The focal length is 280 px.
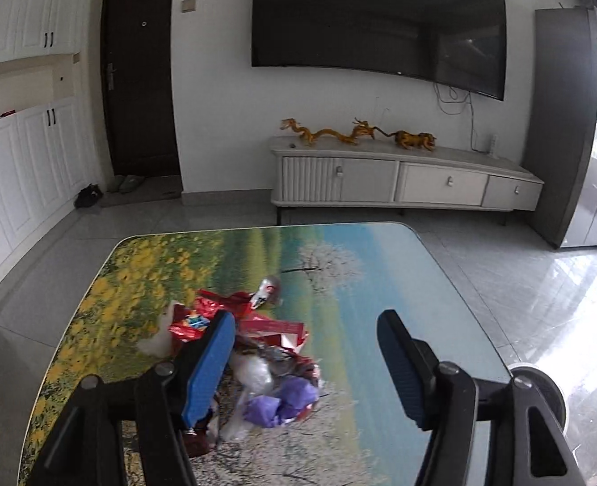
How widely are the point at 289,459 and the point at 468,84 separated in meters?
1.87

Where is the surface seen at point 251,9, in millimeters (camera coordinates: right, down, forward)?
(-264, -1243, 1056)

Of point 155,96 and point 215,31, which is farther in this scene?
point 155,96

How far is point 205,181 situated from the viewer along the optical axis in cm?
160.9

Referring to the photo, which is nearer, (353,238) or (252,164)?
(353,238)

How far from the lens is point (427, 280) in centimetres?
38.5

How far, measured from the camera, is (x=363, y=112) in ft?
4.54

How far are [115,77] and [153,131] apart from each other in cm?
69.2

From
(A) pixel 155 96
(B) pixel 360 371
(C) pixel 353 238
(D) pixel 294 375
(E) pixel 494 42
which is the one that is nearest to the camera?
(D) pixel 294 375

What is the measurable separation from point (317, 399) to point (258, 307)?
155 millimetres

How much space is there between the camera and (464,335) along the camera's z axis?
29.2cm

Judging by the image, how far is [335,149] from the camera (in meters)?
1.26

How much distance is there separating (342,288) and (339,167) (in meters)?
1.01

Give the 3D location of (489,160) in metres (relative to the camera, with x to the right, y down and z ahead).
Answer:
(1.220, -0.527, 1.390)

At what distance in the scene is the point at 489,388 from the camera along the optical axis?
0.06 meters

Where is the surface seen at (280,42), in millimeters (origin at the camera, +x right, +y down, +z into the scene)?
(-98, -1017, 1122)

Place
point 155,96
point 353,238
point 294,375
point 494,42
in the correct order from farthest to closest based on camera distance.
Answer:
1. point 155,96
2. point 494,42
3. point 353,238
4. point 294,375

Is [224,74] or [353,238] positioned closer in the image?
[353,238]

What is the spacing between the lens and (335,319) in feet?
1.08

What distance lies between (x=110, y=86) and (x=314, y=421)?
2720mm

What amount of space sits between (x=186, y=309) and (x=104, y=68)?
2633mm

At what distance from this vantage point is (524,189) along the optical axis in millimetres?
1343

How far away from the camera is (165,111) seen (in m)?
1.85
